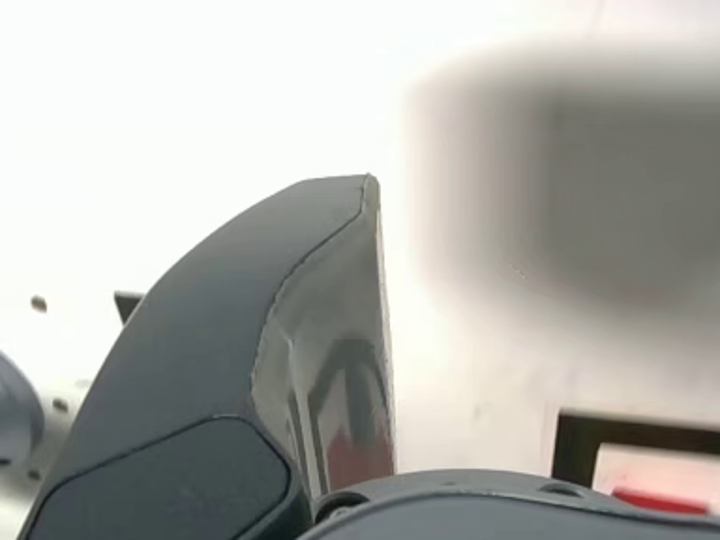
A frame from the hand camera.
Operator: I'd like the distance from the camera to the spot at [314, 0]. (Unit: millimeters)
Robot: 226 mm
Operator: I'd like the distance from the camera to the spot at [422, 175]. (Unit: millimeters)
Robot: 253 mm
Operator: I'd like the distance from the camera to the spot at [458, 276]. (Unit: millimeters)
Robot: 273 mm
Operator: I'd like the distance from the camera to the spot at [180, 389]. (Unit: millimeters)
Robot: 80 mm
